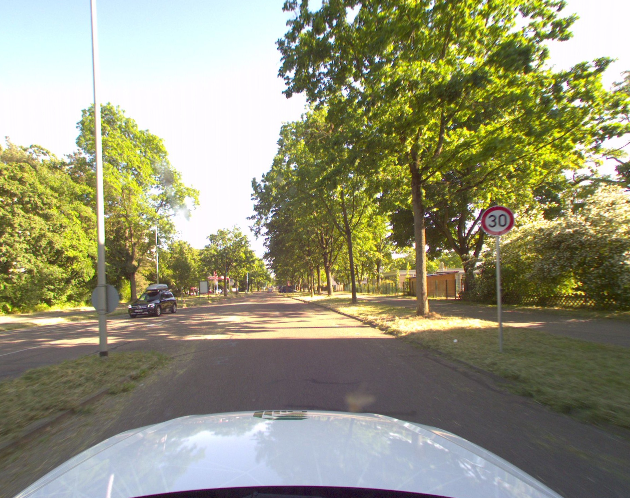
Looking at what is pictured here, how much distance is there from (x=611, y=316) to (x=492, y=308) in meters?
5.01

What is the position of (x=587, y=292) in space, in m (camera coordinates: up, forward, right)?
(-1.75, 13.96, 10.31)

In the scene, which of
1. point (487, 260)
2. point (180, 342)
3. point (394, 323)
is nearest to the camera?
point (180, 342)

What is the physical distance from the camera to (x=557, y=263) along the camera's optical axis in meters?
14.2

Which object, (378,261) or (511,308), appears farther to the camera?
(378,261)

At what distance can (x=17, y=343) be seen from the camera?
948cm

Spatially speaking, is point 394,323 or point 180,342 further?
point 394,323

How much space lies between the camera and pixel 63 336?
10994 millimetres

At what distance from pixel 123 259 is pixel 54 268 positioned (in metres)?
9.98

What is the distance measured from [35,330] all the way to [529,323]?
19619 millimetres

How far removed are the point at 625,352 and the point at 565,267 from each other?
28.7 ft

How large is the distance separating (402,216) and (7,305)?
2978cm

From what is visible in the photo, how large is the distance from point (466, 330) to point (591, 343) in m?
2.58

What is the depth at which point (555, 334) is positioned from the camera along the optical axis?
8.61 m

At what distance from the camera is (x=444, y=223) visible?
2645 cm

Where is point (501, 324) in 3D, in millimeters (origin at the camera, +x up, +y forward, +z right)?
(-2232, 10288, 5384)

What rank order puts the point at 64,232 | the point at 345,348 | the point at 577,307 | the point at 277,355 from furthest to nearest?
the point at 64,232 > the point at 577,307 > the point at 345,348 > the point at 277,355

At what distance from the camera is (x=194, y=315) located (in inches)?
722

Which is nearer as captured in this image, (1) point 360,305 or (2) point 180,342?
(2) point 180,342

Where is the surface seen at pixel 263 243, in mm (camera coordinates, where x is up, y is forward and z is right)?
(539, 37670, -6123)

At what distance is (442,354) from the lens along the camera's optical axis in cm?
736

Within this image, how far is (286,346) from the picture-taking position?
26.9 ft

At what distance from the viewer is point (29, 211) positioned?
2447 cm
